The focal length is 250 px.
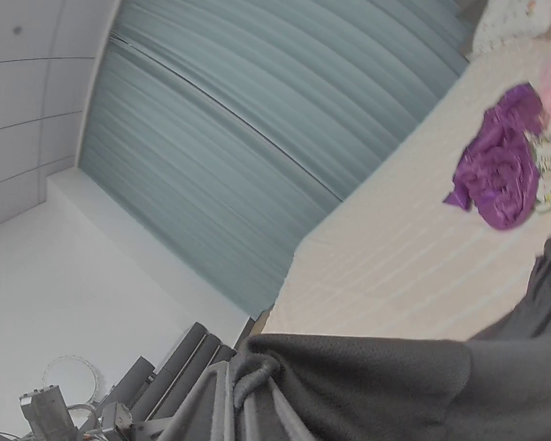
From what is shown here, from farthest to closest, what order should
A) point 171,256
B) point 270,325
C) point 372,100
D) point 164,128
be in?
point 171,256, point 164,128, point 372,100, point 270,325

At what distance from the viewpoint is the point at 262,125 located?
1814 mm

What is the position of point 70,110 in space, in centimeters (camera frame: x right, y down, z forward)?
(-203.9, -119.3, 190.3)

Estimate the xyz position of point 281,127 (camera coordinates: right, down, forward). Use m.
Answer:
(0.055, -0.676, 1.787)

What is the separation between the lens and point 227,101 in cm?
179.2

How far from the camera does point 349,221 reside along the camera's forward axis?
3.992ft

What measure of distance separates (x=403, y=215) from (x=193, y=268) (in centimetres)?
233.9

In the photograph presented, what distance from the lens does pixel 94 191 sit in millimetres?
2443

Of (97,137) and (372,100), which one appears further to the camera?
(97,137)

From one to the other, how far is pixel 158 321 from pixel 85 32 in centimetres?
292.2

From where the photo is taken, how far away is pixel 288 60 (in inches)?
61.90

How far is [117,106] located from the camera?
2.020 metres

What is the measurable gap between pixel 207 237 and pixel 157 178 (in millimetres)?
765

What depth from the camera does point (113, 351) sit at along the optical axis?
5.990 feet

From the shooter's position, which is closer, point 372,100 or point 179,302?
point 372,100

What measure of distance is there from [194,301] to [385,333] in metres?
2.274

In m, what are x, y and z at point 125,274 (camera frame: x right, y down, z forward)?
(-1.606, 0.573, 2.328)

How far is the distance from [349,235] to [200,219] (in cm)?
162.8

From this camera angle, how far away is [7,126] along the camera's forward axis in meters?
1.301

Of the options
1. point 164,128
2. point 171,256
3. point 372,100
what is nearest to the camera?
point 372,100

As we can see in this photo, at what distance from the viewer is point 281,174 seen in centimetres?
194.2

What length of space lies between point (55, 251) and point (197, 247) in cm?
161.6

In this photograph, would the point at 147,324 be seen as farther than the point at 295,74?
Yes
